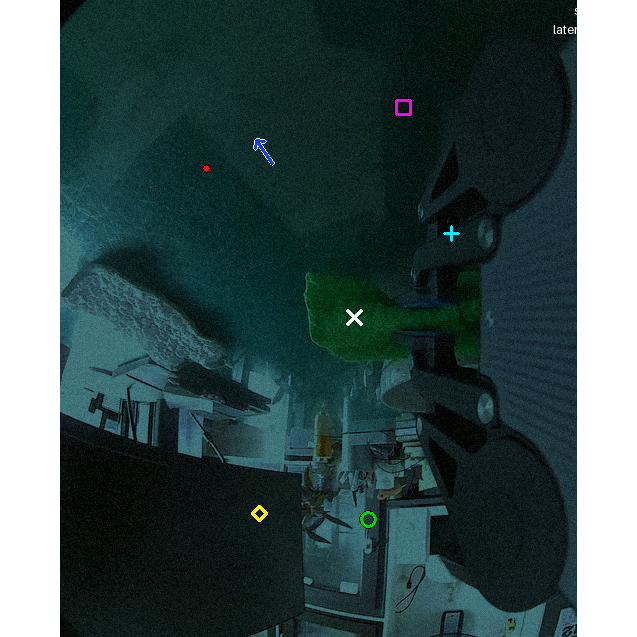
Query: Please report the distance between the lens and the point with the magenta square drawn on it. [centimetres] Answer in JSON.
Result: {"result_cm": 9.4}
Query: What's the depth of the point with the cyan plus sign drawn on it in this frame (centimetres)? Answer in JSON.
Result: {"result_cm": 7.0}
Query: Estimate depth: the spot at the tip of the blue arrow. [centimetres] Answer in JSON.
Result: {"result_cm": 11.0}
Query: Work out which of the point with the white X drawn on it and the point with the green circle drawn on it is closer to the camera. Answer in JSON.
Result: {"result": "point with the white X drawn on it"}
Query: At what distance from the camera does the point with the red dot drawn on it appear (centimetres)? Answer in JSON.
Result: {"result_cm": 12.0}
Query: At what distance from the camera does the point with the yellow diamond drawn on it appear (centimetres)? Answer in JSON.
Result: {"result_cm": 41.6}
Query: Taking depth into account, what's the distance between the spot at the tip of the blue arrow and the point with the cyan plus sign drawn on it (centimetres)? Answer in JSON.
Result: {"result_cm": 9.4}
